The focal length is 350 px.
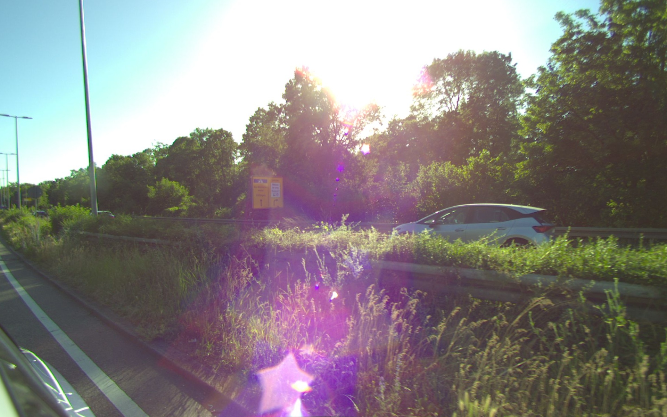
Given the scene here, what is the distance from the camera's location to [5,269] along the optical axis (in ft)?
31.7

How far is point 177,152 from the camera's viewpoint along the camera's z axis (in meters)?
75.6

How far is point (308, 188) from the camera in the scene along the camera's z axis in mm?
25742

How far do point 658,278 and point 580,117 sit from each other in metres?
14.3

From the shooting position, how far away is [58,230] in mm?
14387

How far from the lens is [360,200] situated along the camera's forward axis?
22.3 metres

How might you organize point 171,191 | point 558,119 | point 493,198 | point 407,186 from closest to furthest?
point 558,119 → point 493,198 → point 407,186 → point 171,191

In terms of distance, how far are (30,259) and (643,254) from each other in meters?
14.4

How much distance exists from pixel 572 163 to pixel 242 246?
46.1ft

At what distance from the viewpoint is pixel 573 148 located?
1418 centimetres

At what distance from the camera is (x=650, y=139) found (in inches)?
536

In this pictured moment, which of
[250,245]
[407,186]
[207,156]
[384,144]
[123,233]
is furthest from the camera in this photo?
[207,156]

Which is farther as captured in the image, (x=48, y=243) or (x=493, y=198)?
(x=493, y=198)

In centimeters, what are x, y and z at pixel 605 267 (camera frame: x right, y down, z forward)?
(233, 49, 291)

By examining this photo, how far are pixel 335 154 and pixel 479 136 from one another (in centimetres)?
1600

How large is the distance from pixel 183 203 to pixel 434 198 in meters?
38.9

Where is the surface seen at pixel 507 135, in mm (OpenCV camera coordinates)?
(20369, -7916, 39342)

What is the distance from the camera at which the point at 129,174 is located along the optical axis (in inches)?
2697

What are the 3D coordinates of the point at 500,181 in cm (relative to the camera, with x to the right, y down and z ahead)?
(856, -125, 1728)

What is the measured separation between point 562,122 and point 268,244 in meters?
13.2

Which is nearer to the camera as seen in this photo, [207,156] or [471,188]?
[471,188]

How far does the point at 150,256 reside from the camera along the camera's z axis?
7.70 meters

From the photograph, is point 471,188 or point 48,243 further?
point 471,188
